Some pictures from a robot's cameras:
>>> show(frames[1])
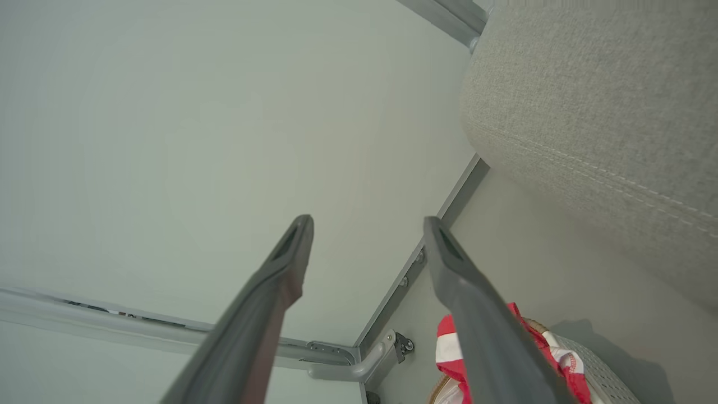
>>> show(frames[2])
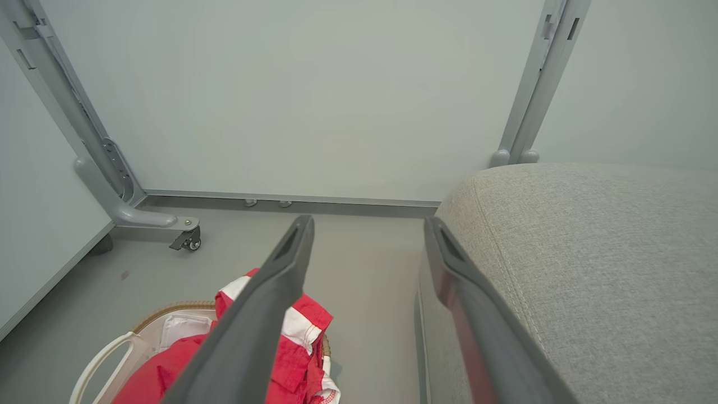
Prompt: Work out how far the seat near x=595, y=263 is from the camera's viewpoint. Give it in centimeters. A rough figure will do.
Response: Roughly 23 cm

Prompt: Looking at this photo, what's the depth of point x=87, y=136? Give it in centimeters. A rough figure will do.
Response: Roughly 64 cm

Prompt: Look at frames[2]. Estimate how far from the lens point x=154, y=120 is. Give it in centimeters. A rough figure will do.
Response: Roughly 65 cm

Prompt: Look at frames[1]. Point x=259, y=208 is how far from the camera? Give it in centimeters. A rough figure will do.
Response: Roughly 69 cm

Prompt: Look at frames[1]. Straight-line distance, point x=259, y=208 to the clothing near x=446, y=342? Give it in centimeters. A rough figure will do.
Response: Roughly 51 cm

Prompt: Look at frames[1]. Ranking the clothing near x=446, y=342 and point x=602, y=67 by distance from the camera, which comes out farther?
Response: The clothing near x=446, y=342

